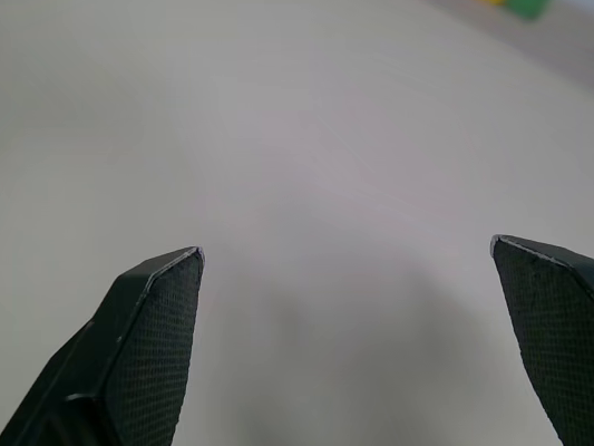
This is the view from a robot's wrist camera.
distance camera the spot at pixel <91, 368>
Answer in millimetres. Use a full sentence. The estimated depth of the spot at pixel <91, 368> from the camera is 59 millimetres.
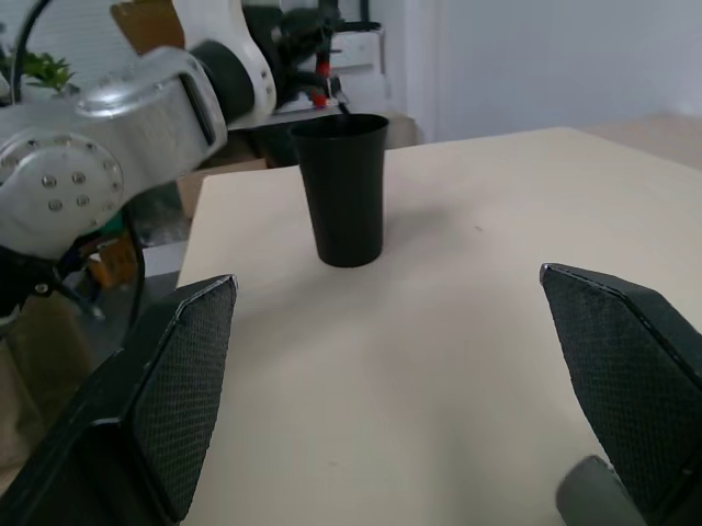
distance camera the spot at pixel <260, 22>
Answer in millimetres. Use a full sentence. The estimated depth of the spot at pixel <260, 22> from the camera is 277 millimetres.
